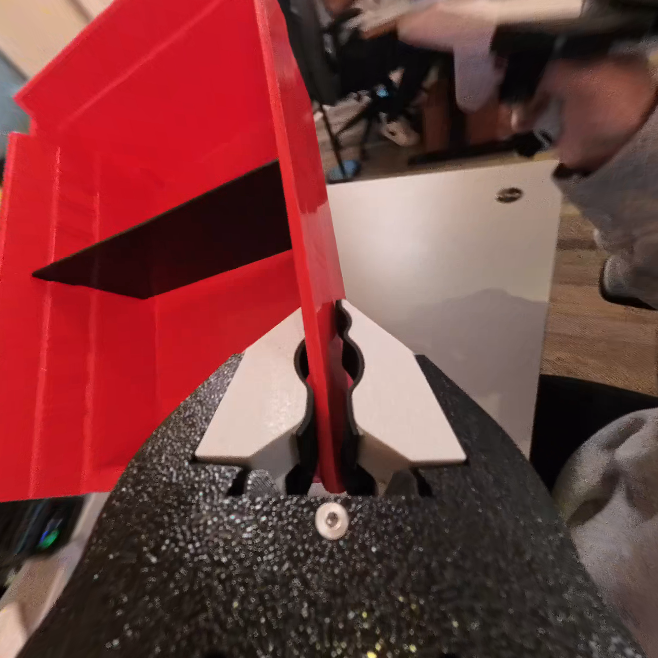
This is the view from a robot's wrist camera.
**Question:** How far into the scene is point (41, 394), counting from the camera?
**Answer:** About 17.7 centimeters

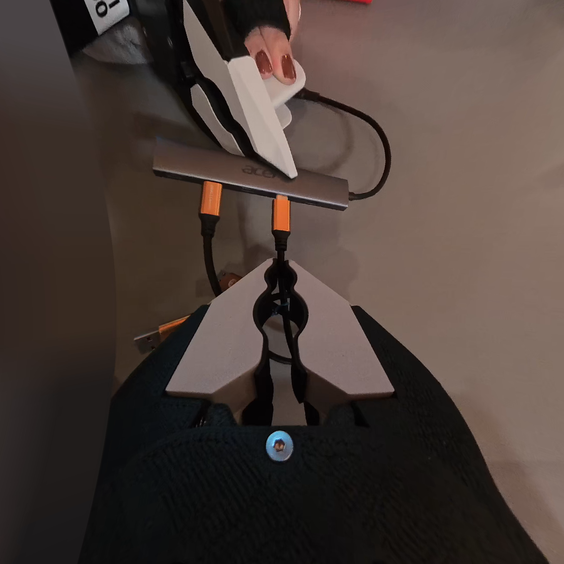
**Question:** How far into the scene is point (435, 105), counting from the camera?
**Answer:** About 22.5 centimeters

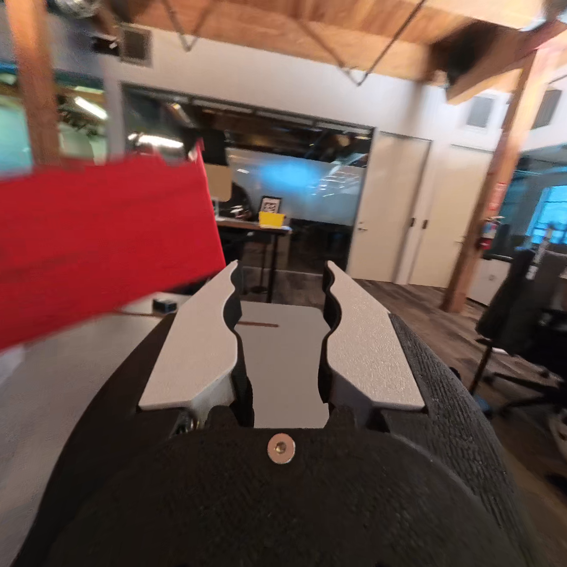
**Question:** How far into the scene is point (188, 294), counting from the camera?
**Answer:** About 195.0 centimeters

